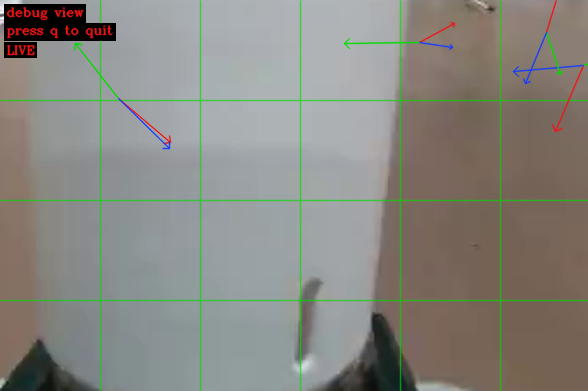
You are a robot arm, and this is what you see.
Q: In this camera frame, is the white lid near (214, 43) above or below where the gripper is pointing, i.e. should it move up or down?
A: Seen from the hand camera, aiming at the white lid near (214, 43) calls for a shift up.
